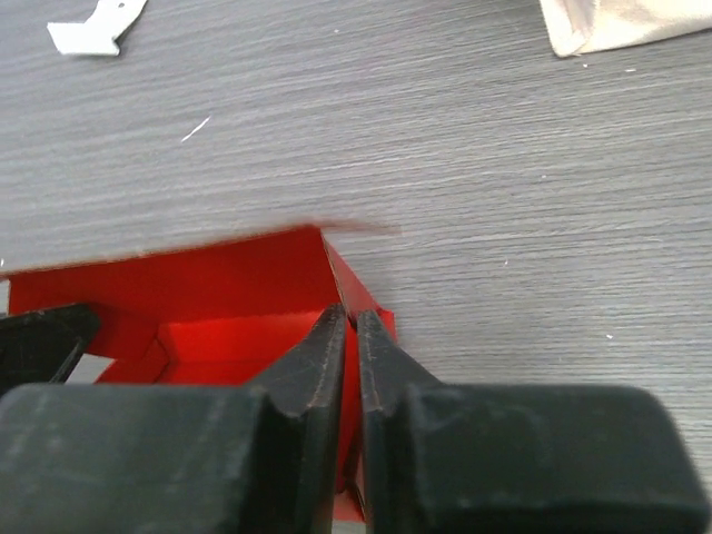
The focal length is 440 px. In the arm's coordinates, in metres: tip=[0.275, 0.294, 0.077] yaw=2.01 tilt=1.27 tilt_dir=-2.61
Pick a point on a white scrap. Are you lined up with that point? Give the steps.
White scrap: at (90, 38)
Going straight down, the gripper lands at: (349, 319)
Error right in the picture ≈ -0.220 m
Error up in the picture ≈ 0.242 m
Picture right, in the arm's axes = (cos(yaw), sin(yaw)) = (cos(2.01), sin(2.01)) = (-0.425, 0.905)
Picture up, in the arm's axes = (-sin(yaw), cos(yaw)) = (-0.905, -0.425)
Move = error right × picture right + error up × picture up = -0.220 × (-0.425, 0.905) + 0.242 × (-0.905, -0.425) = (-0.126, -0.302) m
Target = tip + move = (0.275, 0.294) + (-0.126, -0.302) = (0.149, -0.008) m
Distance to move = √((-0.126)² + (-0.302)²) = 0.327 m
Lined up (within 0.02 m)? 0.327 ≥ 0.02, so no
